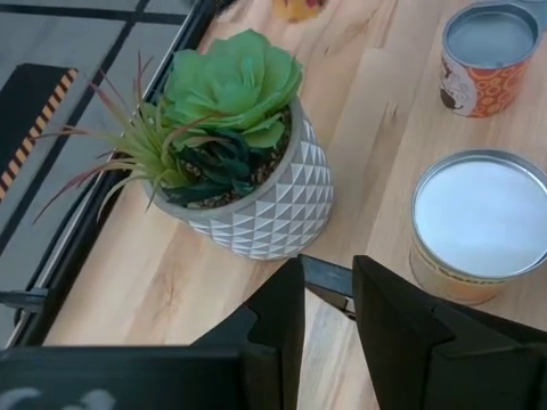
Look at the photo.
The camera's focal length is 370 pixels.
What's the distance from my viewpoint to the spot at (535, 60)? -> 343 mm.
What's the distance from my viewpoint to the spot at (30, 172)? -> 1856 mm.
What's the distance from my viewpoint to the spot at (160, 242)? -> 405 mm.
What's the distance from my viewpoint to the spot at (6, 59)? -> 2306 mm.
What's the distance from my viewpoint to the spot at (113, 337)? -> 379 mm.
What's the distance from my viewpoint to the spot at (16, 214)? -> 1774 mm.
